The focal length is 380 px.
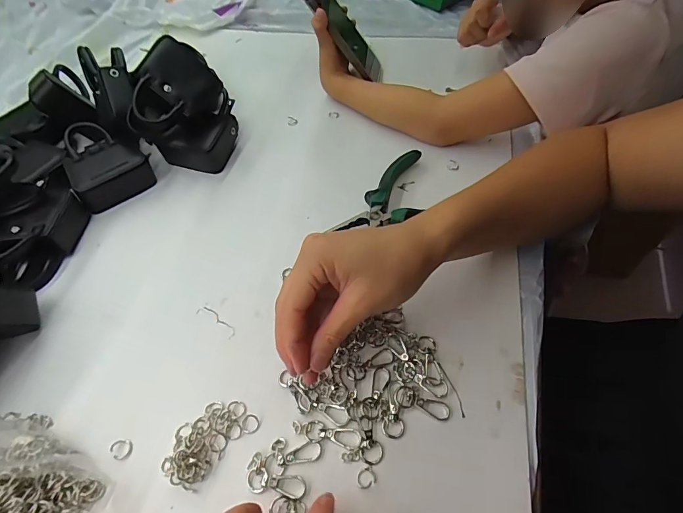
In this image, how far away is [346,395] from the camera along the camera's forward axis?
0.284 meters

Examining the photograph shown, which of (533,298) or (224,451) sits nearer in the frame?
(224,451)

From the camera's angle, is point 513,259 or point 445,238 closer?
point 445,238

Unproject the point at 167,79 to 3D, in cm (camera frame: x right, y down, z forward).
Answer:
(-18.1, -18.4, 40.1)

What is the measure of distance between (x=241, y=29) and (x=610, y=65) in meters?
0.538

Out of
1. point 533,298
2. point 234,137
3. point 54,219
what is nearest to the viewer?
point 533,298

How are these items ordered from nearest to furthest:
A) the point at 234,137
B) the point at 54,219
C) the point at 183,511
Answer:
the point at 183,511, the point at 54,219, the point at 234,137

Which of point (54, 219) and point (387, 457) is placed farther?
point (54, 219)

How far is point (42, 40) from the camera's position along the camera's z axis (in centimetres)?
63.2

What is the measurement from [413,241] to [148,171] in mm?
320

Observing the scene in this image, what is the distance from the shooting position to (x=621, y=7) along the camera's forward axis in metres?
0.337

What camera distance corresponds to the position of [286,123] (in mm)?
482

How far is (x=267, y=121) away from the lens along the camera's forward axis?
0.479m

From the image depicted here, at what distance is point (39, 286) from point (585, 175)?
18.94 inches

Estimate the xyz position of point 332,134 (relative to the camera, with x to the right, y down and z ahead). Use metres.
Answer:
(-0.011, -0.152, 0.480)

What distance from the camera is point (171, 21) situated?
0.624 metres

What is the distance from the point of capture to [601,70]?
0.349m

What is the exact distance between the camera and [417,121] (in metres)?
0.439

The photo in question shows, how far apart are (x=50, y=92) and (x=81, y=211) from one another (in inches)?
5.61

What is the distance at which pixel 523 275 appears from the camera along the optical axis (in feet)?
1.103

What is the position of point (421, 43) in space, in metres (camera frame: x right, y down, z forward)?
(0.124, -0.327, 0.593)

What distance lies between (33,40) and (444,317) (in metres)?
0.771

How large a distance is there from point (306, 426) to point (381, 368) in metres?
0.070
